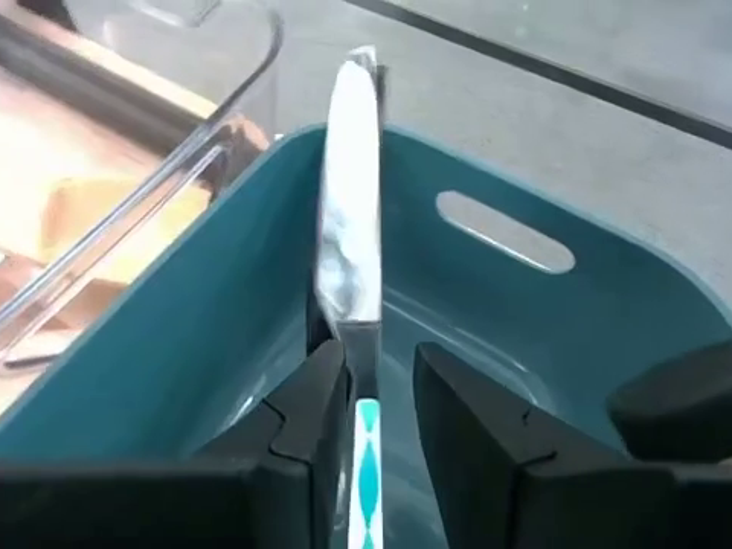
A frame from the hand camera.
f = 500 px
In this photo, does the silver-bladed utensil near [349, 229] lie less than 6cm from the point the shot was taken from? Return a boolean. False
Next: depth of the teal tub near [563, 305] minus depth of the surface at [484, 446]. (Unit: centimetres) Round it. It's 10cm farther away.
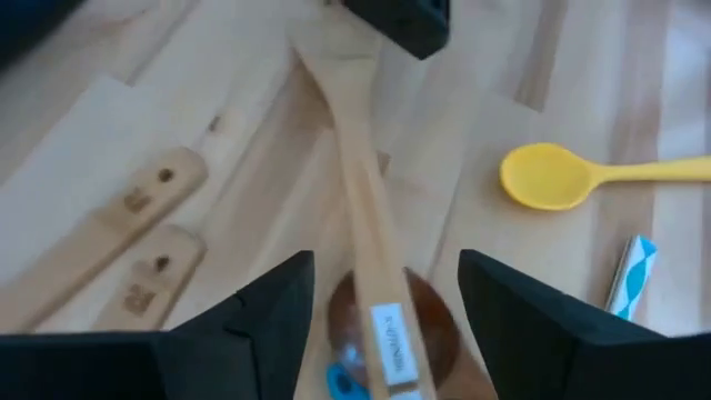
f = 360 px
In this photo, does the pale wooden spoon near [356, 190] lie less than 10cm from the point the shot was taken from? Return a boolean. False
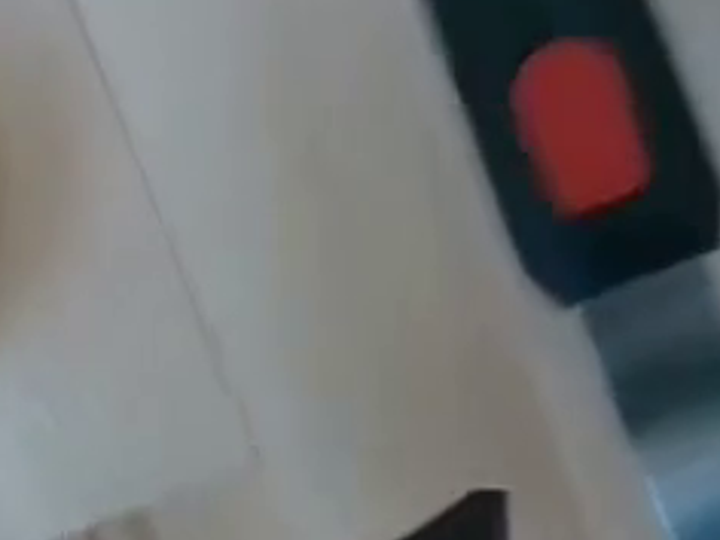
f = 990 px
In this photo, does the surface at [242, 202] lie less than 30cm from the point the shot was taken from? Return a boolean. True
